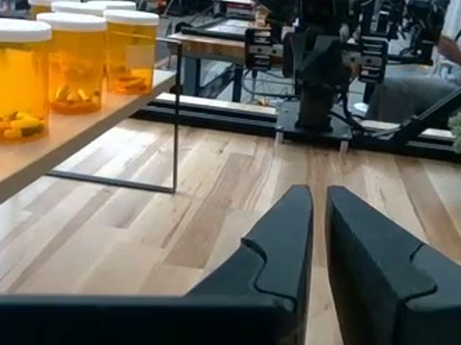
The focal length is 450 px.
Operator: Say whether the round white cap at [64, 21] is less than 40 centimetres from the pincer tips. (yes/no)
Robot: yes
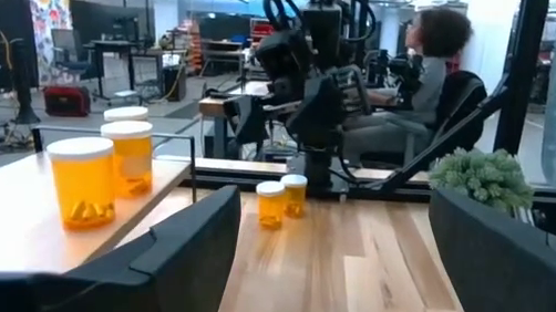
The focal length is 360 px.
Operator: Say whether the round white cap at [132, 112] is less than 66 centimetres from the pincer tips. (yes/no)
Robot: yes
